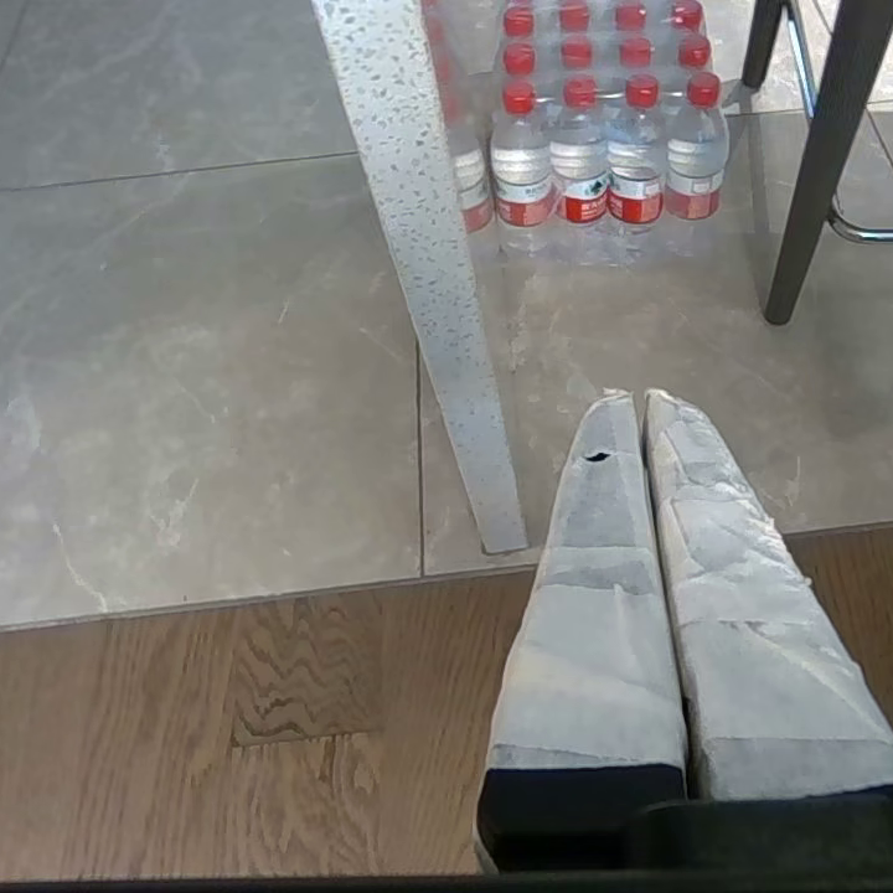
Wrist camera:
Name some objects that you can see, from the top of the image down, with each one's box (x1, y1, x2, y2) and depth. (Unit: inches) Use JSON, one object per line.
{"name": "clear plastic water bottle", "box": [502, 41, 536, 81], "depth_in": 32.5}
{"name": "clear plastic water bottle", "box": [665, 72, 729, 257], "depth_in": 32.1}
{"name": "clear plastic water bottle", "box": [606, 73, 667, 262], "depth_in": 32.5}
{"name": "clear plastic water bottle", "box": [549, 76, 609, 264], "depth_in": 32.1}
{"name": "clear plastic water bottle", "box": [490, 79, 556, 257], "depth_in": 32.3}

